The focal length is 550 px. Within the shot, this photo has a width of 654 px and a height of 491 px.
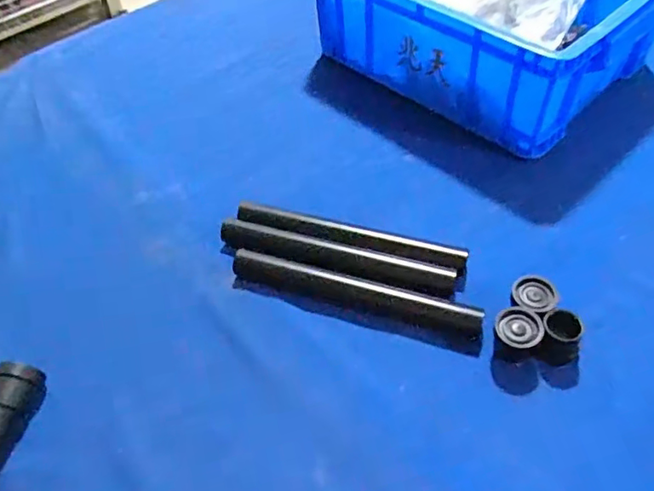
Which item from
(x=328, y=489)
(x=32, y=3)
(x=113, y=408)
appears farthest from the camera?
(x=32, y=3)

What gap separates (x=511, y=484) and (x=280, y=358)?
193 millimetres

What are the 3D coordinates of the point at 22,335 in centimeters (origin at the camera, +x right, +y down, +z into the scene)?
(-26.3, 7.8, 48.0)

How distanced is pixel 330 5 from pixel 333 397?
0.460 metres

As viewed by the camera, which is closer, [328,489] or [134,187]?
[328,489]

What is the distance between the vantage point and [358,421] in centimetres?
41.5

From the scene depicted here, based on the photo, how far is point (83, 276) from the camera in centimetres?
52.5

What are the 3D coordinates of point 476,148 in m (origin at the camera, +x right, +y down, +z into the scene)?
(0.160, -0.103, 0.592)

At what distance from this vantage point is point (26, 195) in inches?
23.32

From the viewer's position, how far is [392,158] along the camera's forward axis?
23.05 inches

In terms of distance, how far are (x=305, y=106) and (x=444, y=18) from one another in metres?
0.185

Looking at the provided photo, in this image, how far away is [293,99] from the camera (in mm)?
658

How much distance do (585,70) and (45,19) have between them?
197.2cm

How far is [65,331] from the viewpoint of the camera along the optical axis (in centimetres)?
48.3

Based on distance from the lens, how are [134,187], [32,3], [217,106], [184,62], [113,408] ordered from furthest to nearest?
[32,3], [184,62], [217,106], [134,187], [113,408]

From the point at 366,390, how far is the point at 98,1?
207.1cm

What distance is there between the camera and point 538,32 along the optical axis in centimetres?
57.6

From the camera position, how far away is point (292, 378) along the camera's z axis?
43.7cm

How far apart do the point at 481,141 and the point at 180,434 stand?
1.365 feet

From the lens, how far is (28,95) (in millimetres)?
700

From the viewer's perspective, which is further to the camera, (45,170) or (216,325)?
(45,170)

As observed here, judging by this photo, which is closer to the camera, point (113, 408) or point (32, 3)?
point (113, 408)

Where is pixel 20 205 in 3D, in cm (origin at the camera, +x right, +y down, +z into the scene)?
(-32.4, -4.2, 58.5)
